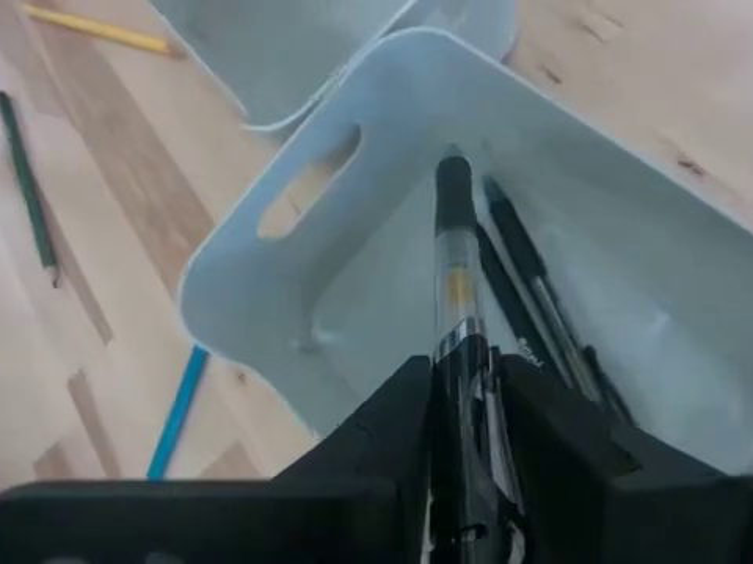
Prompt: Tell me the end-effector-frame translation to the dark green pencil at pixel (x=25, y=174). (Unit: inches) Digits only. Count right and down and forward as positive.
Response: -11.1, -0.2, 10.2

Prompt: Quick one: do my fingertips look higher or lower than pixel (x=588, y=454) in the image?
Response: higher

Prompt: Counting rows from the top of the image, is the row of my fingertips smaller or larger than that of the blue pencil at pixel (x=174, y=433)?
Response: smaller

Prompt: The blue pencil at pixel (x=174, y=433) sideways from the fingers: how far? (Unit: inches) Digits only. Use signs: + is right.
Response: -5.5

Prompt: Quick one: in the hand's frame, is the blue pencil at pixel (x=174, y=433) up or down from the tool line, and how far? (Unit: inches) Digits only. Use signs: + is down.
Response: 4.4

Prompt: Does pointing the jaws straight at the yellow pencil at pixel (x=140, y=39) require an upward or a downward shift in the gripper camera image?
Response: up

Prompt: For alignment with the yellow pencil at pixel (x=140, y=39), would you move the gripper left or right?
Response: left

